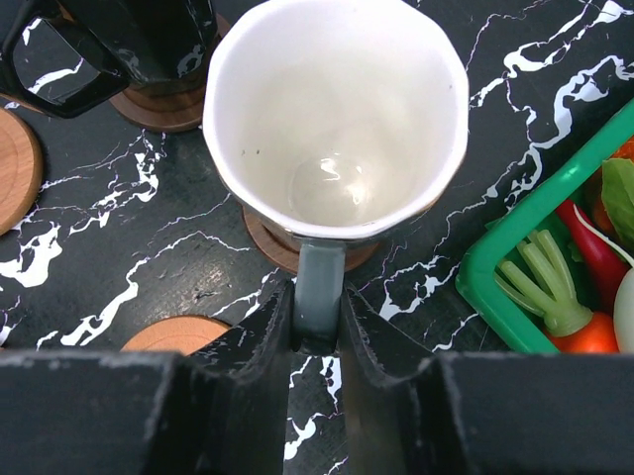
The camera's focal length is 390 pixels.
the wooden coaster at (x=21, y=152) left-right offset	18 cm left
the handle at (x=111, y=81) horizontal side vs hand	Left
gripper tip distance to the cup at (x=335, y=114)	7 cm
